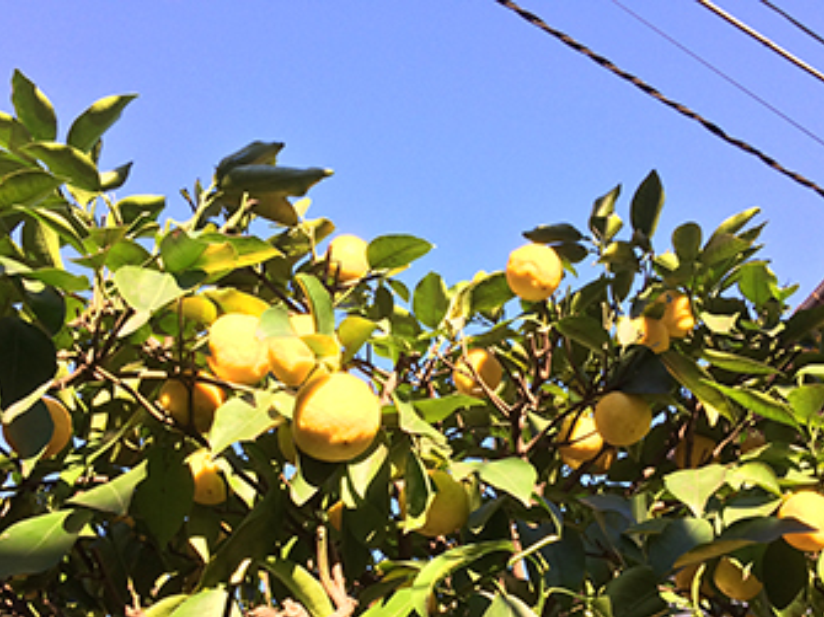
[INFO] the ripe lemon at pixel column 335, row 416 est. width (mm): 63
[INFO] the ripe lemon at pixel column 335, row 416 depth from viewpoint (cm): 76
